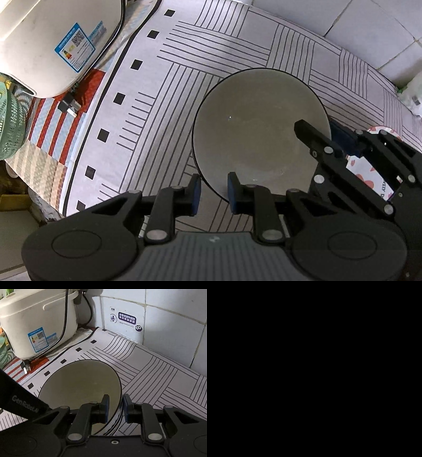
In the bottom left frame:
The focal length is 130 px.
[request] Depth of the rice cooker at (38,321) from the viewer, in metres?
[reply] 0.315 metres.
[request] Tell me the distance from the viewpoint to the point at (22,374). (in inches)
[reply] Depth: 15.2 inches.
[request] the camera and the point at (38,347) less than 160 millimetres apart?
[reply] no
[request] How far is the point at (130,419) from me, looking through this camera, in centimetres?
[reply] It's roughly 9.4 centimetres from the lens.
